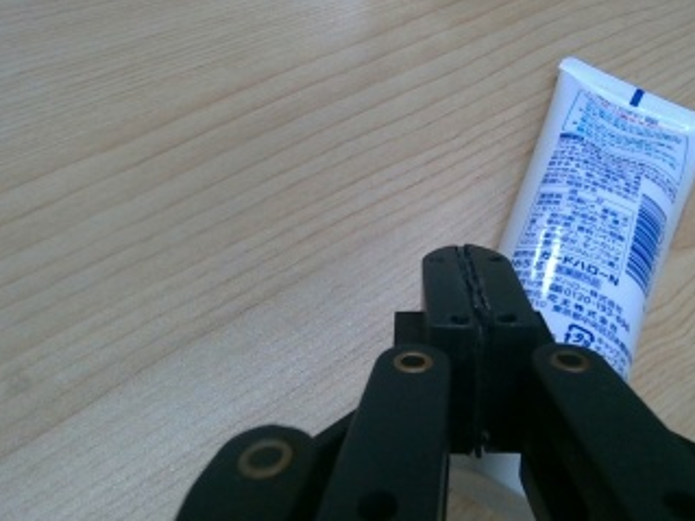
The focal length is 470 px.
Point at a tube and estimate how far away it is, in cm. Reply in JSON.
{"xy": [606, 206], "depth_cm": 13.6}
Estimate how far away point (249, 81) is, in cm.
17.1
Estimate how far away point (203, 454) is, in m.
0.12
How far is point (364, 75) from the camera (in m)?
0.18
